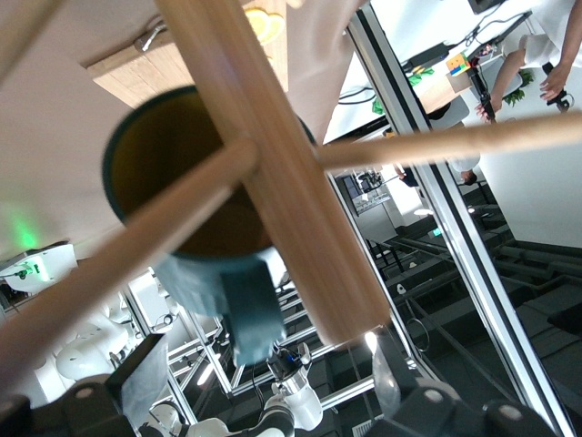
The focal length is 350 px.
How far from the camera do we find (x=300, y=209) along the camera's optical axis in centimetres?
10.4

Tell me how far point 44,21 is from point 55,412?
127mm

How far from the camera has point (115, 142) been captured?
0.144 meters

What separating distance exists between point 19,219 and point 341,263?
2.842 feet

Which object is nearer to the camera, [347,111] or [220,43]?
[220,43]

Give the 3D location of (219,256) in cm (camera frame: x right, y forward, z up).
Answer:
(-2.6, 12.5, -1.2)

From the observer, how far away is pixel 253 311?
13.5 centimetres

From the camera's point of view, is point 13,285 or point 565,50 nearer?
point 13,285

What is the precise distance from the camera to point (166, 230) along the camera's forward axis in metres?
0.079

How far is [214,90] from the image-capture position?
0.106m

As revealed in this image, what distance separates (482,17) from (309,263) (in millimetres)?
1138

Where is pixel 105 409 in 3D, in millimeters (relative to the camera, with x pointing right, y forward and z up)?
(-53, 98, -53)

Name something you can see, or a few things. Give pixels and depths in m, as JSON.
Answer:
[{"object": "cup", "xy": [173, 146], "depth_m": 0.158}]

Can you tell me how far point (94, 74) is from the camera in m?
0.386

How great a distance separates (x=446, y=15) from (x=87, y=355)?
1.291 meters

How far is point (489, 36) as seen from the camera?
1.204m

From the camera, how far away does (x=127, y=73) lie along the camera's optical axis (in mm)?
405

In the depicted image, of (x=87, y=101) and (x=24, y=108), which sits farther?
(x=87, y=101)
